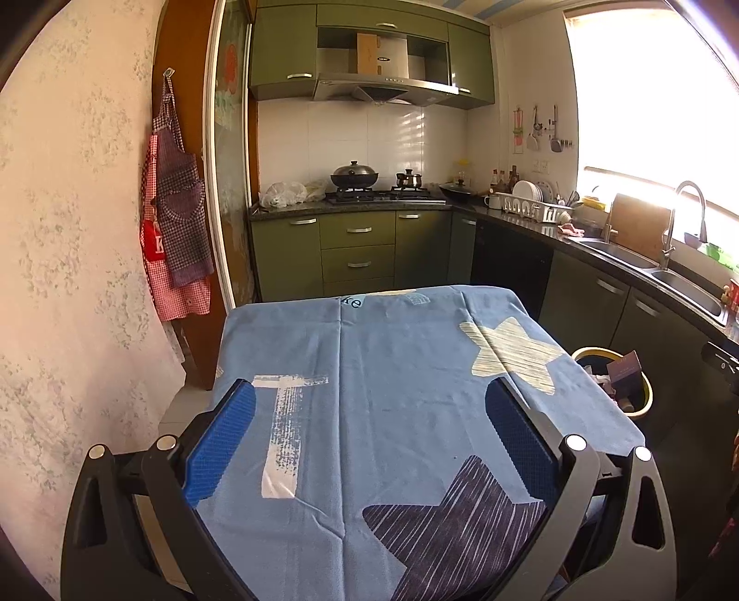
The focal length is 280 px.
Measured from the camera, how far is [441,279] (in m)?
1.963

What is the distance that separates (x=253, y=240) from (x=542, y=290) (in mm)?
1552

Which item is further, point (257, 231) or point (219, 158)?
point (257, 231)

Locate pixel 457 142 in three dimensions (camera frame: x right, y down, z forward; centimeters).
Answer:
(77.8, -139.7, 205.5)

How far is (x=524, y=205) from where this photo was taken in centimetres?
137.3

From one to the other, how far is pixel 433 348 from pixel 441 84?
180.5 cm

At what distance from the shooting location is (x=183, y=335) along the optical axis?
1.158m

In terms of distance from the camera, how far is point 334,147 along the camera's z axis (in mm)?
1884

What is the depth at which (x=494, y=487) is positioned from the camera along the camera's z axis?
0.238 meters

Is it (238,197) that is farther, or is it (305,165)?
(305,165)

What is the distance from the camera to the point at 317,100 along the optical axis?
1.681m

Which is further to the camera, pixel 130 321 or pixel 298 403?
pixel 130 321

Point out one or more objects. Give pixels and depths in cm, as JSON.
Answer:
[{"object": "blue star-print cloth", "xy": [393, 393], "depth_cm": 38.4}]

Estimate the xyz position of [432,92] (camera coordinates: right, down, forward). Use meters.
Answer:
(0.444, -1.440, 1.490)

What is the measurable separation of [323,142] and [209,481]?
86.73 inches

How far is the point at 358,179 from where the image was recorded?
1701 mm

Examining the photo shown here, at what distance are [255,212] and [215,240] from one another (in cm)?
69.0

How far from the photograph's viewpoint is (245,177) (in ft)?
4.961
